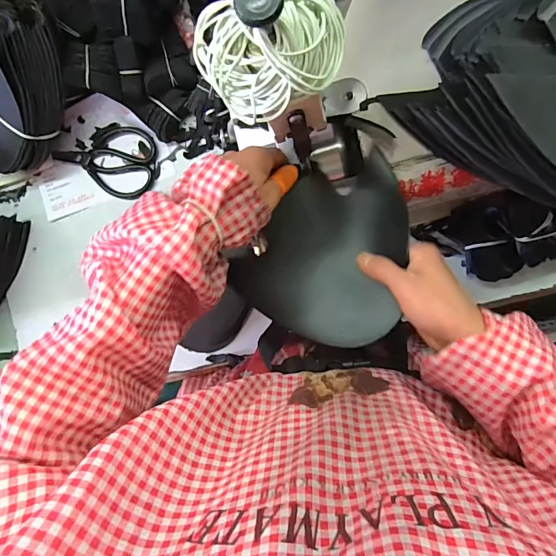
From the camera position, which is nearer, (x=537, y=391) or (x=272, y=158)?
(x=537, y=391)

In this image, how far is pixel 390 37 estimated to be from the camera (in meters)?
0.373

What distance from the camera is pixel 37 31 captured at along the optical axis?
1.499ft

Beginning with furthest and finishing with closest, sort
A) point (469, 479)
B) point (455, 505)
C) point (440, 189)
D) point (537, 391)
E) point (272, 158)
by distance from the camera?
point (440, 189) > point (272, 158) > point (537, 391) > point (469, 479) > point (455, 505)

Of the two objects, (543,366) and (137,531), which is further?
(543,366)

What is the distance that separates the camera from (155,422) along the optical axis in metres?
0.283

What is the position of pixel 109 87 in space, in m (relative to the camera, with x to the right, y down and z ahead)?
(-0.217, -0.245, 0.499)

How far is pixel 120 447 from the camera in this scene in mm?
257

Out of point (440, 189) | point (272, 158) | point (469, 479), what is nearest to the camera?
point (469, 479)

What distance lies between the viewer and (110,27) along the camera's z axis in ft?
1.572

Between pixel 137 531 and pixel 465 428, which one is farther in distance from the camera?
pixel 465 428

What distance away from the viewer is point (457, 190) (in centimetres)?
39.0

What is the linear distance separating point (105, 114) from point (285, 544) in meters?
0.569

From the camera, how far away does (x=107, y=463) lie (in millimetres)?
247

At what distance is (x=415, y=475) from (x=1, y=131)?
0.578m

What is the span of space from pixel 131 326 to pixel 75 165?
403 millimetres

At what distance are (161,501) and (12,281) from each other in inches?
19.35

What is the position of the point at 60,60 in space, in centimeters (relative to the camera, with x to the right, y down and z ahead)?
(-27.4, -27.5, 48.7)

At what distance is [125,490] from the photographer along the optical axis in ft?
0.818

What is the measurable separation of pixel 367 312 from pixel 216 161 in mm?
193

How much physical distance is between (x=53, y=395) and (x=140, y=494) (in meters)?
0.090

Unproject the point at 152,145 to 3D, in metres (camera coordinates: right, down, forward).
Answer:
(-0.178, -0.190, 0.560)

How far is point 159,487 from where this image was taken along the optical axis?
0.265 metres
